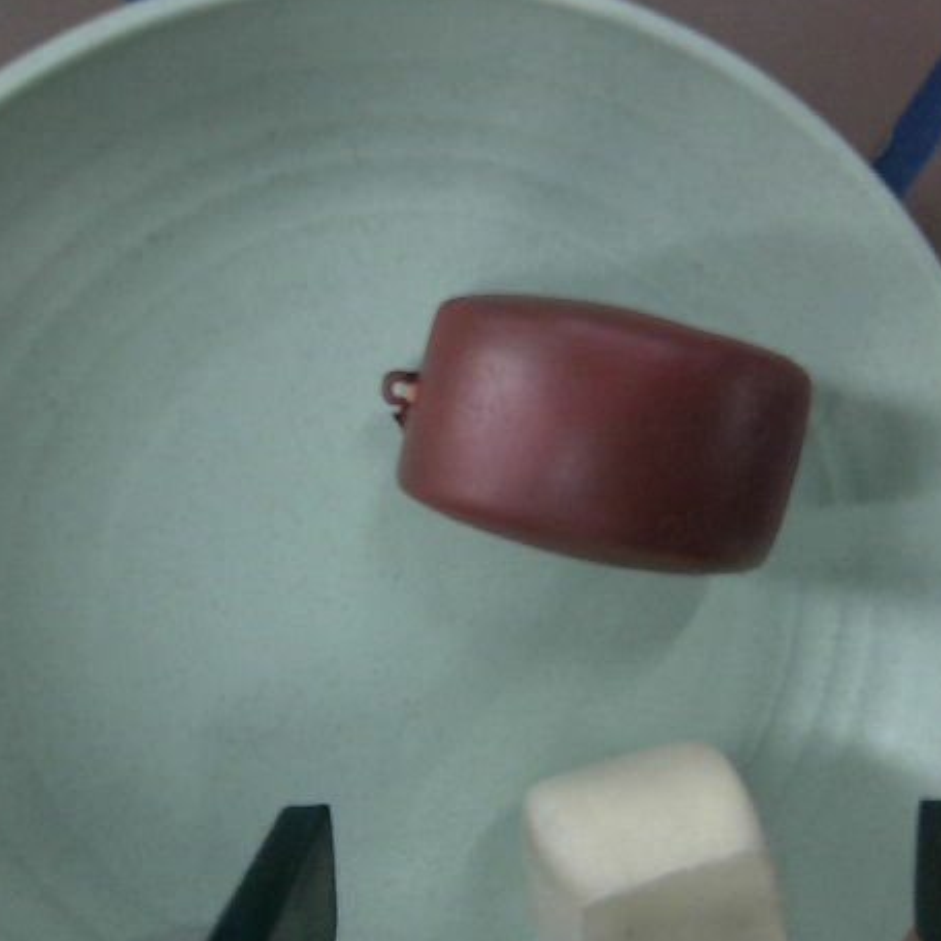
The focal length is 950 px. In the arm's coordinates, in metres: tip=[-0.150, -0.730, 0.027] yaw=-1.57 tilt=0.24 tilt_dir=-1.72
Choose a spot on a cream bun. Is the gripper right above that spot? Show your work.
Cream bun: pixel (659, 859)
Going straight down, the gripper lands at: (618, 824)
Gap right in the picture ≈ -0.001 m
Gap up in the picture ≈ 0.006 m (measured parallel to the ground, though from here the point appears below the landing spot)
Picture right, in the arm's axes = (cos(yaw), sin(yaw)) = (cos(-1.57), sin(-1.57)) = (0.001, -1.000)
Picture up, in the arm's axes = (-sin(yaw), cos(yaw)) = (1.000, 0.001)
Move = gap right × picture right + gap up × picture up = -0.001 × (0.001, -1.000) + 0.006 × (1.000, 0.001) = (0.006, 0.001) m
Goal = tip + move = (-0.150, -0.730) + (0.006, 0.001) = (-0.144, -0.729) m
Length of the move = √(0.006² + 0.001²) = 0.006 m
Lined up (within 0.02 m)? 0.006 < 0.02, so yes
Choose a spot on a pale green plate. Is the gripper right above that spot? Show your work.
Pale green plate: pixel (108, 603)
Going straight down, the gripper lands at: (618, 824)
Gap right in the picture ≈ -0.080 m
Gap up in the picture ≈ 0.040 m
Picture right, in the arm's axes = (cos(yaw), sin(yaw)) = (cos(-1.57), sin(-1.57)) = (0.001, -1.000)
Picture up, in the arm's axes = (-sin(yaw), cos(yaw)) = (1.000, 0.001)
Move = gap right × picture right + gap up × picture up = -0.080 × (0.001, -1.000) + 0.040 × (1.000, 0.001) = (0.040, 0.080) m
Goal = tip + move = (-0.150, -0.730) + (0.040, 0.080) = (-0.110, -0.650) m
Length of the move = √(0.040² + 0.080²) = 0.089 m
Lined up (within 0.02 m)? 0.089 ≥ 0.02, so no
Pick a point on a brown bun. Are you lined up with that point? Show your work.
Brown bun: pixel (601, 432)
Going straight down, the gripper lands at: (618, 824)
Gap right in the picture ≈ -0.010 m
Gap up in the picture ≈ 0.068 m
Picture right, in the arm's axes = (cos(yaw), sin(yaw)) = (cos(-1.57), sin(-1.57)) = (0.001, -1.000)
Picture up, in the arm's axes = (-sin(yaw), cos(yaw)) = (1.000, 0.001)
Move = gap right × picture right + gap up × picture up = -0.010 × (0.001, -1.000) + 0.068 × (1.000, 0.001) = (0.068, 0.010) m
Goal = tip + move = (-0.150, -0.730) + (0.068, 0.010) = (-0.082, -0.720) m
Length of the move = √(0.068² + 0.010²) = 0.069 m
Lined up (within 0.02 m)? 0.069 ≥ 0.02, so no
